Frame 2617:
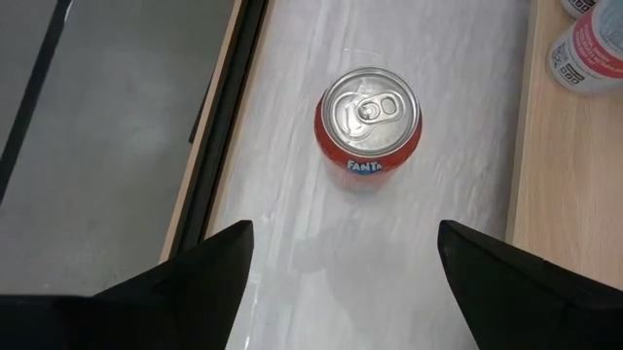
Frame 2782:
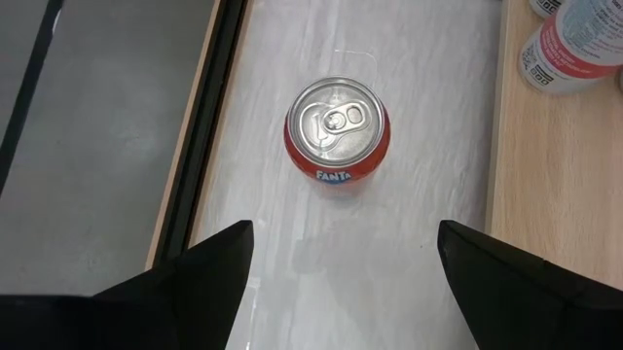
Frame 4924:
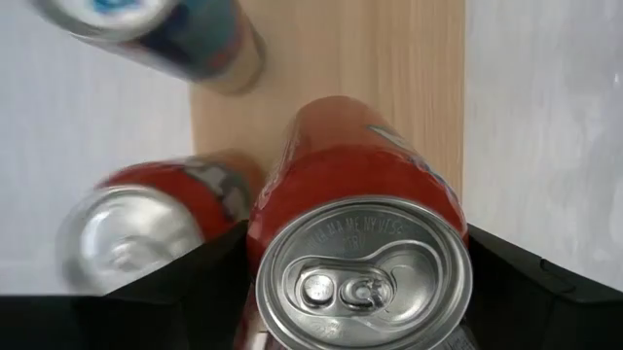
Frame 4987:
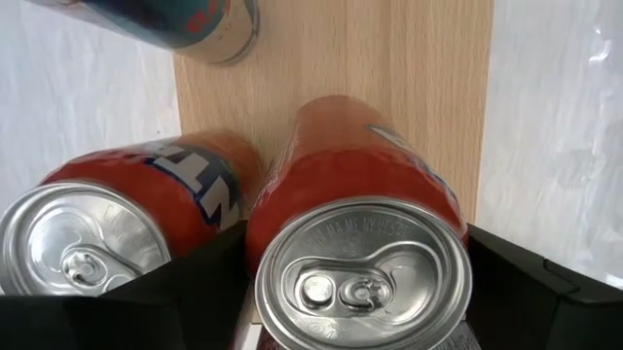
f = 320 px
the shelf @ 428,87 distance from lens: 19.5 cm
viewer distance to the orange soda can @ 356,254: 7.4 cm
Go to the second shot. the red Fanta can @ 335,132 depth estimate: 17.6 cm
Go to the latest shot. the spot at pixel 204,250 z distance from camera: 8.0 cm
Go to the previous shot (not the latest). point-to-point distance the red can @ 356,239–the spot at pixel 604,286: 5.0 cm
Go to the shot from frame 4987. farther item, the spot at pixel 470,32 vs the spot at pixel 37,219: the spot at pixel 470,32
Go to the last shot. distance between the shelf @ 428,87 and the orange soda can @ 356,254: 15.4 cm
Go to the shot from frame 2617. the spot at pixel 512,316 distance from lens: 7.1 cm
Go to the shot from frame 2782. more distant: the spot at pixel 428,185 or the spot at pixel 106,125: the spot at pixel 106,125
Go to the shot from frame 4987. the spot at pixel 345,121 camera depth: 12.1 cm
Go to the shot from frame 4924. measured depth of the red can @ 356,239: 7.4 cm
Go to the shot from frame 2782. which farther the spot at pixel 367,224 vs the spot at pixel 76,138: the spot at pixel 76,138
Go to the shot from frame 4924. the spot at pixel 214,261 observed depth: 7.3 cm
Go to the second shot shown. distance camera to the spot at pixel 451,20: 31.2 cm
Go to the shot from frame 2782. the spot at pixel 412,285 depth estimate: 27.1 cm
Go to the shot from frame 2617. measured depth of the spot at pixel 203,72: 132.6 cm
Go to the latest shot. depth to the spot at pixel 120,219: 8.7 cm
